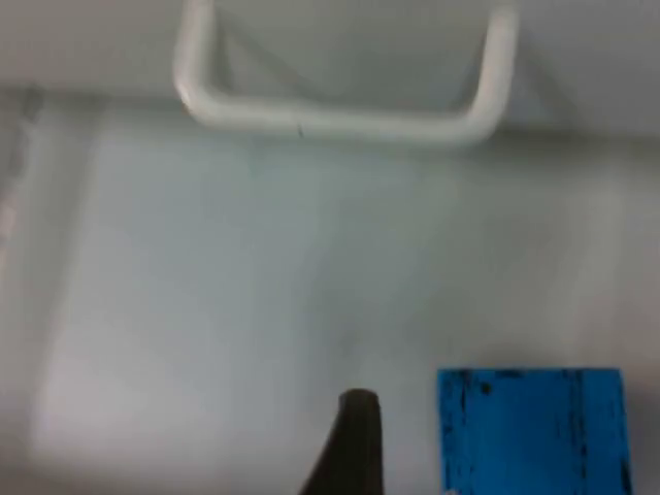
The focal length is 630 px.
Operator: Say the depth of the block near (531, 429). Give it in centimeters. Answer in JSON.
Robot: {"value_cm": 19.1}
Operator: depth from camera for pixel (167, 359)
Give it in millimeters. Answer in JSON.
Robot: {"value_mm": 260}
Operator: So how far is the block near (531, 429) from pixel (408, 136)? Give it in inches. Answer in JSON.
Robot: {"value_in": 3.9}
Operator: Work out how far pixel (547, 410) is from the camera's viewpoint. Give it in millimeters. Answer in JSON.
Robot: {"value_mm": 192}
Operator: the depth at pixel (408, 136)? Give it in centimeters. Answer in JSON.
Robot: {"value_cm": 15.5}
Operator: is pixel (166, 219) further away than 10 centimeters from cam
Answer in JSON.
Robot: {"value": true}
